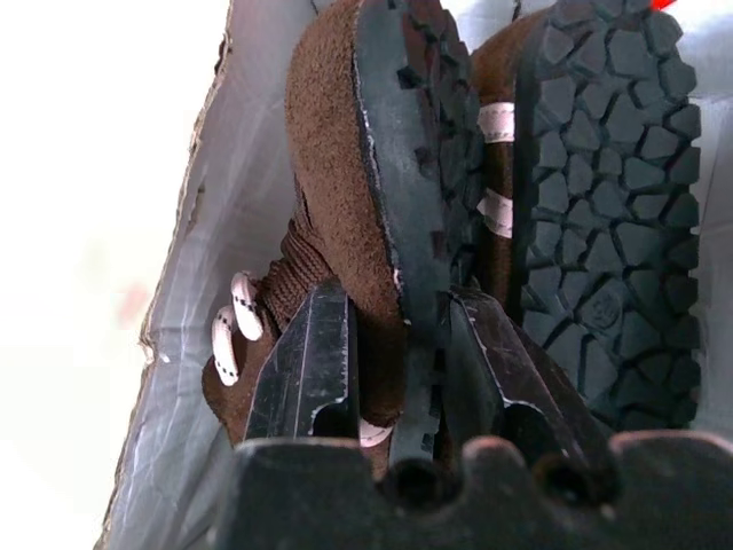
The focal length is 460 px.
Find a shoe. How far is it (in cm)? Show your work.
Position in the image: (597, 172)
Edges: (487, 218), (697, 211)
Span in pixels = √((697 − 487)² + (218 − 211)²) = 210 px
Actual span ≈ 5.3 cm
Distance from the camera = focal length × actual span / span in pixels = 460 × 5.3 / 210 = 11.6 cm
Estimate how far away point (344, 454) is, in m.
0.055
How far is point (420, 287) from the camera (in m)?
0.085
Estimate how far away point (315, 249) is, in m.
0.109
